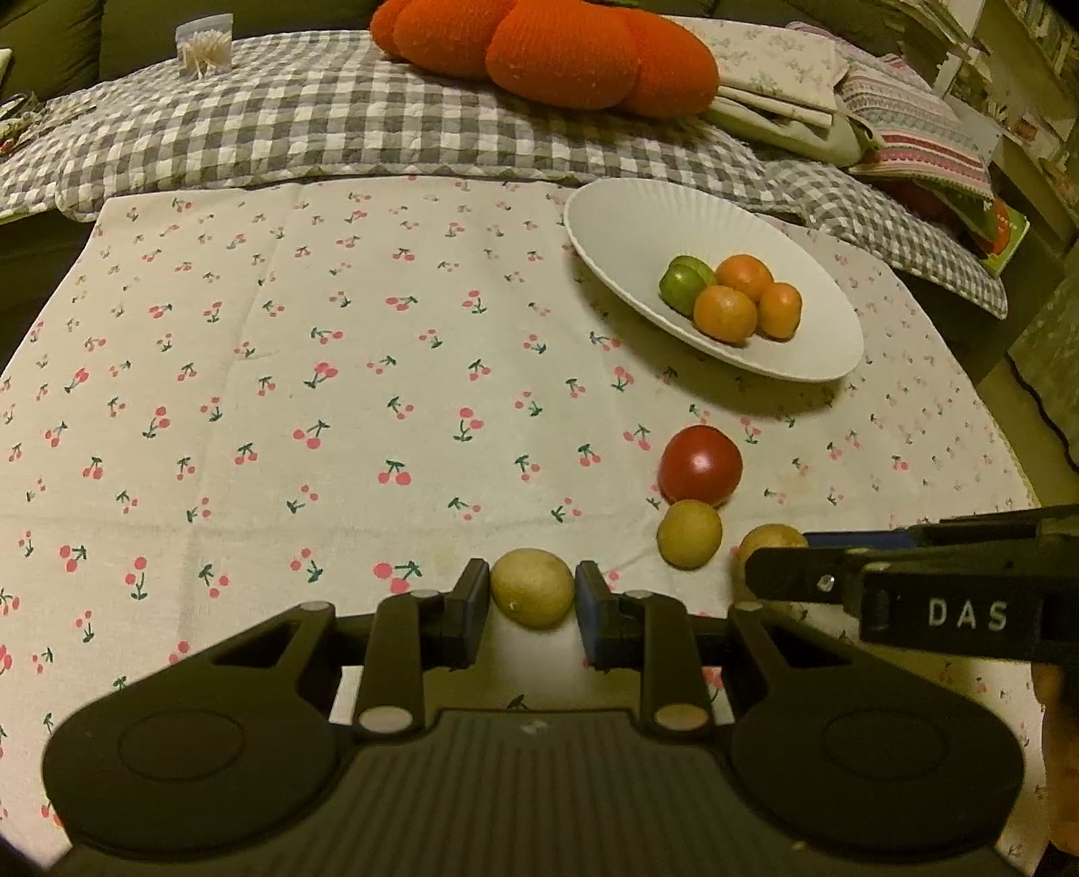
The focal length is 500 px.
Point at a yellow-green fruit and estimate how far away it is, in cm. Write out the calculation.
Position in the image: (691, 528)
Endpoints: (674, 565), (705, 503)
Size in the image = √((705 − 674)² + (565 − 503)²) = 69 px
True size ≈ 2.8 cm
Distance from the camera = focal length × true size / size in the image = 500 × 2.8 / 69 = 20.3 cm
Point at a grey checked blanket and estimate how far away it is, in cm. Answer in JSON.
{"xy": [305, 104], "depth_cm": 30.7}
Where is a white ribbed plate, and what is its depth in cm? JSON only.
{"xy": [627, 227], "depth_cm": 31.8}
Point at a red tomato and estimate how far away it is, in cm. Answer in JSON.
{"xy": [702, 461], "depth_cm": 20.3}
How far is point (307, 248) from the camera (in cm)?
28.1
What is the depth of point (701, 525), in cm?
18.9
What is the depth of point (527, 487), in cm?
21.0
